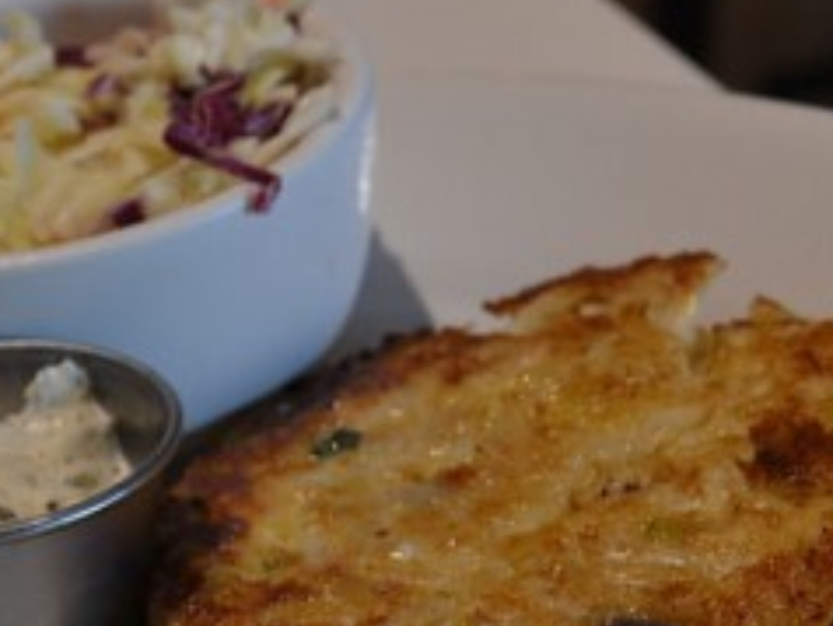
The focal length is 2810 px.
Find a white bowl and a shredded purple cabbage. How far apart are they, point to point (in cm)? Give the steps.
White bowl: pixel (103, 285), depth ≈ 41.2 cm
Shredded purple cabbage: pixel (222, 131), depth ≈ 43.5 cm
Offset across the image ≈ 3.0 cm
Depth offset = 43.5 - 41.2 = 2.3 cm
Total distance = √(offset across the image² + depth offset²) = √(3.0² + 2.3²) = 3.8 cm
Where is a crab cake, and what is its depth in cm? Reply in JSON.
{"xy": [544, 561], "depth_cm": 38.0}
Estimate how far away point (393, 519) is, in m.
0.394
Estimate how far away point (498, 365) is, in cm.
42.1
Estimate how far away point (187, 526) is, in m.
0.401
